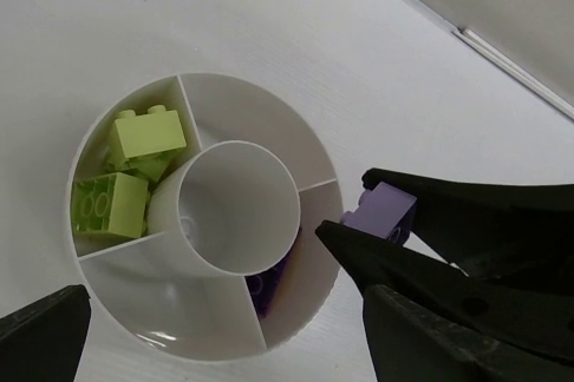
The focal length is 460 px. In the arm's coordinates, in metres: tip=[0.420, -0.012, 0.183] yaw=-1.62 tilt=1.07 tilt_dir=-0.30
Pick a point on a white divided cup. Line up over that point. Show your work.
White divided cup: pixel (226, 209)
Going straight down, the gripper lands at: (135, 300)
Error right in the image ~ 0.050 m
Error up in the image ~ 0.056 m
Image right, in the arm's axes = (cos(yaw), sin(yaw)) = (cos(-1.62), sin(-1.62)) = (-0.049, -0.999)
Image up, in the arm's axes = (-sin(yaw), cos(yaw)) = (0.999, -0.049)
Move = error right * image right + error up * image up = 0.050 * (-0.049, -0.999) + 0.056 * (0.999, -0.049) = (0.053, -0.053) m
Goal = tip + move = (0.420, -0.012) + (0.053, -0.053) = (0.473, -0.065) m
Length of the move = sqrt(0.053**2 + (-0.053)**2) = 0.075 m
Lined up before the move (within 0.02 m)? 0.075 >= 0.02, so no
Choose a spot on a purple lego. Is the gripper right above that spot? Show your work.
Purple lego: pixel (385, 211)
Going straight down, the gripper lands at: (135, 300)
Error right in the image ~ 0.086 m
Error up in the image ~ 0.037 m
Image right, in the arm's axes = (cos(yaw), sin(yaw)) = (cos(-1.62), sin(-1.62)) = (-0.049, -0.999)
Image up, in the arm's axes = (-sin(yaw), cos(yaw)) = (0.999, -0.049)
Move = error right * image right + error up * image up = 0.086 * (-0.049, -0.999) + 0.037 * (0.999, -0.049) = (0.033, -0.088) m
Goal = tip + move = (0.420, -0.012) + (0.033, -0.088) = (0.453, -0.100) m
Length of the move = sqrt(0.033**2 + (-0.088)**2) = 0.094 m
Lined up (within 0.02 m)? 0.094 >= 0.02, so no
